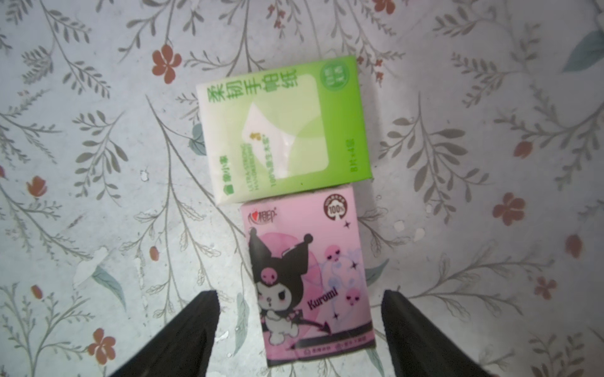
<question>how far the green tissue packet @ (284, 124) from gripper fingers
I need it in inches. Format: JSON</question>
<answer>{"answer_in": 3.0}</answer>
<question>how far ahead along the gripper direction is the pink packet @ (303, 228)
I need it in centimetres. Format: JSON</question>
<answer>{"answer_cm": 1.4}</answer>
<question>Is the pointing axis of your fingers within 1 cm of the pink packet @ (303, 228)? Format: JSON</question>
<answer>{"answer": false}</answer>
